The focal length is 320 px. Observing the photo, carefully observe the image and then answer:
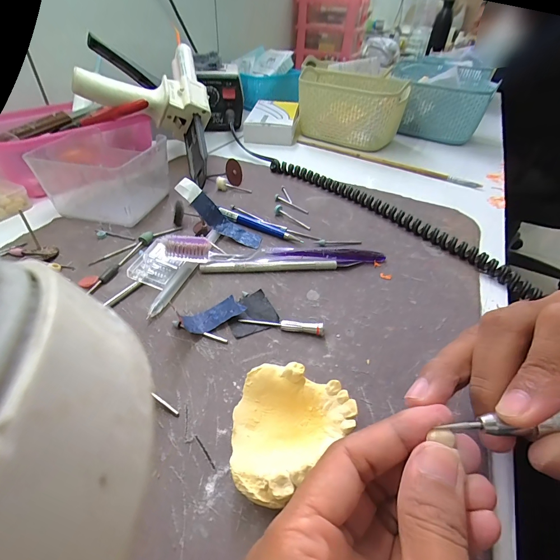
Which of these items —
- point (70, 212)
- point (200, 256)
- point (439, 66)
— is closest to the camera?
point (200, 256)

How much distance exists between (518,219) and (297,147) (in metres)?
1.214

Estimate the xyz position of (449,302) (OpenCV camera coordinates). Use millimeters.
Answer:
(135, 18, 254)

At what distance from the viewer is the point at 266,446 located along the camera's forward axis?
16.1 cm

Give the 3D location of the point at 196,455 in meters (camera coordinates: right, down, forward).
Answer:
(-0.042, 0.088, 0.161)

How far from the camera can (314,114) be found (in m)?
0.507

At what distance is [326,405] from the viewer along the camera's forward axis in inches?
6.62

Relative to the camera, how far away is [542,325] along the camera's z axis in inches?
4.71

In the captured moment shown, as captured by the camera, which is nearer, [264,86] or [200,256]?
[200,256]

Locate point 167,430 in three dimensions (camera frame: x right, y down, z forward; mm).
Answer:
(-60, 80, 170)

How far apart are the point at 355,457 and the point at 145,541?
9.7cm

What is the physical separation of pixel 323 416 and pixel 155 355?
0.368 ft

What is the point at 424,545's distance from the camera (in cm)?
9.2

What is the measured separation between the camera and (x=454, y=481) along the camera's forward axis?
0.108 m

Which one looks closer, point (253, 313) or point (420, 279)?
point (253, 313)

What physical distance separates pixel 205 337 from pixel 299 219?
172mm

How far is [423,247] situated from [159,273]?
0.800 feet

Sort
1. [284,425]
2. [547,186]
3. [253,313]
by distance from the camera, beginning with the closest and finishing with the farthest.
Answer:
1. [284,425]
2. [253,313]
3. [547,186]

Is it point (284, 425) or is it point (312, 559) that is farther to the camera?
point (284, 425)

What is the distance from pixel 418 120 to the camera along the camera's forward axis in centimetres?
54.7

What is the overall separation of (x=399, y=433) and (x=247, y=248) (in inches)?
8.26

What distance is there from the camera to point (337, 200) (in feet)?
1.236

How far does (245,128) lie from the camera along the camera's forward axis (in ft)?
1.672
